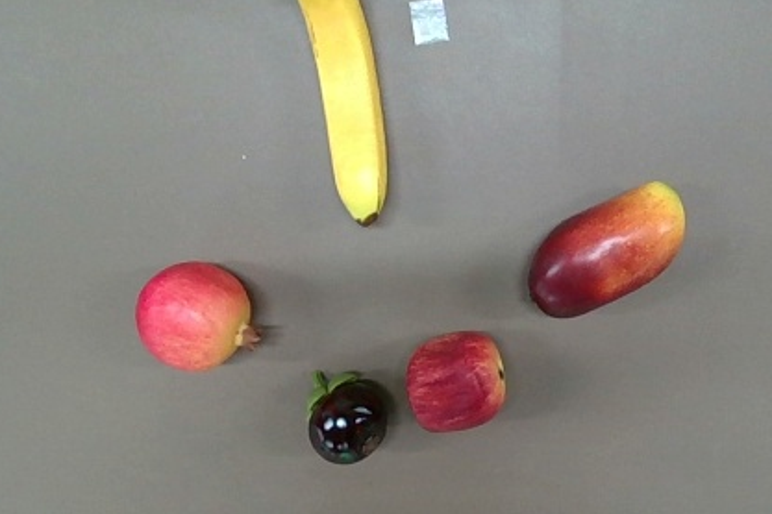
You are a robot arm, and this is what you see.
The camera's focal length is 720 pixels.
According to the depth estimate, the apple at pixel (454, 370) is 49.5 centimetres from the camera.
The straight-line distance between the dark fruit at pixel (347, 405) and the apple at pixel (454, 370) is 8.5 centimetres.
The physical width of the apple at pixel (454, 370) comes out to 7.1 centimetres.
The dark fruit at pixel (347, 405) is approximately 5.5 centimetres in width.
